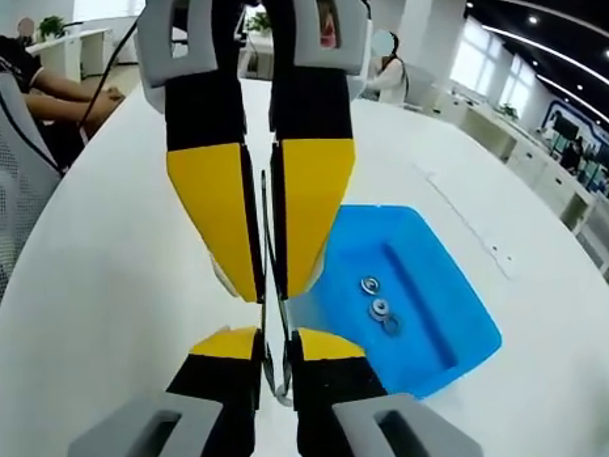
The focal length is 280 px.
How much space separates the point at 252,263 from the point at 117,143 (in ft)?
1.218

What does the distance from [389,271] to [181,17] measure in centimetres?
26.4

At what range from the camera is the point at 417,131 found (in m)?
0.722

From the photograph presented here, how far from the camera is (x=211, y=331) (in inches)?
7.07

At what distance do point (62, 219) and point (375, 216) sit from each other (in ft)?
1.025

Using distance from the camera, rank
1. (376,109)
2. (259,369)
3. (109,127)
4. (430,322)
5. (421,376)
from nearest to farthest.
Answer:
1. (259,369)
2. (421,376)
3. (430,322)
4. (109,127)
5. (376,109)

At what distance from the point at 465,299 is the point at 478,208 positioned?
0.321m

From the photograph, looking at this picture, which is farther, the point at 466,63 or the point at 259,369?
the point at 466,63

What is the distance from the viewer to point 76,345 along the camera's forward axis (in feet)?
0.429

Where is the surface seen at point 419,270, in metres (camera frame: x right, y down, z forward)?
(0.113, 0.042, 0.253)

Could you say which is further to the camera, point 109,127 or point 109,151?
point 109,127

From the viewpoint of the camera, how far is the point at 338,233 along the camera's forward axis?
25.2 centimetres

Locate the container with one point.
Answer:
(435, 290)

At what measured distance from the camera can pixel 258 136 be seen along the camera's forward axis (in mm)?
426

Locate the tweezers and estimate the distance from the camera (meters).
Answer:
(274, 331), 0.194 meters

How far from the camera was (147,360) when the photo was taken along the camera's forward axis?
5.79 inches

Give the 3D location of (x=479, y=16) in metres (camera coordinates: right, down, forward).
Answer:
(3.489, -3.849, 3.265)

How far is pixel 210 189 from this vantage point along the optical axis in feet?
0.229

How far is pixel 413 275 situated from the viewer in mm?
260
